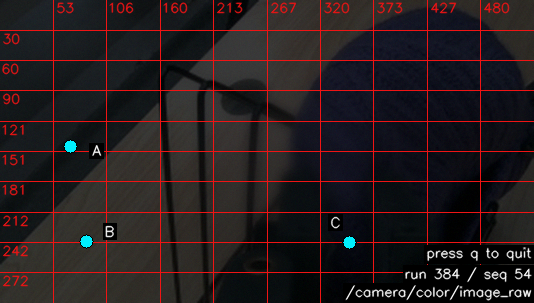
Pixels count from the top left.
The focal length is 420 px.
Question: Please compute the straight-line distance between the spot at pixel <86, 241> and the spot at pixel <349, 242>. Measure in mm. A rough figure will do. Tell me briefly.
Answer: 337 millimetres

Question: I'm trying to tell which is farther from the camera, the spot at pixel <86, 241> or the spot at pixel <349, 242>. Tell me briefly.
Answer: The spot at pixel <86, 241> is deeper.

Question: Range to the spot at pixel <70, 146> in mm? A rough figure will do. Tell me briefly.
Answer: Approximately 1284 millimetres.

